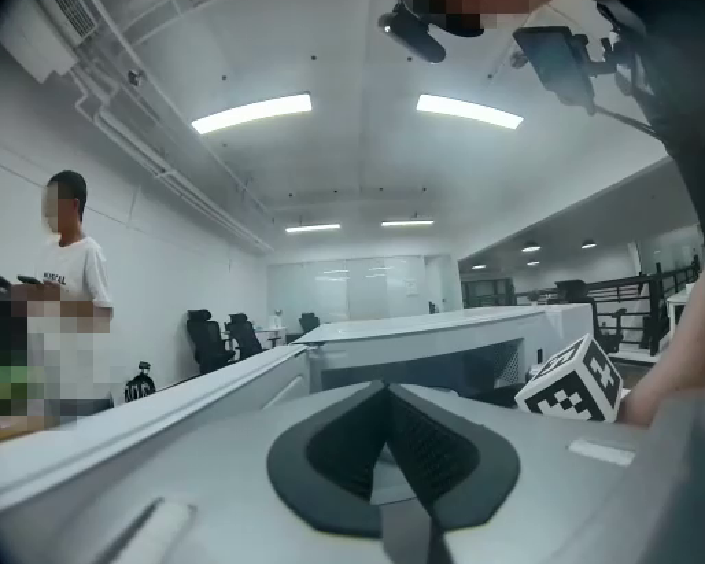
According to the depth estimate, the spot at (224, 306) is 4.2m from the camera.
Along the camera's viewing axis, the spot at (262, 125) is 2.7m out.
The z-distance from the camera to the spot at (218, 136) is 2.8m.
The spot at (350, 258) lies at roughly 6.1m from the camera.
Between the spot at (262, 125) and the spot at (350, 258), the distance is 4.0m.
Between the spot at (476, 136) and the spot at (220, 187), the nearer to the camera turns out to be the spot at (476, 136).
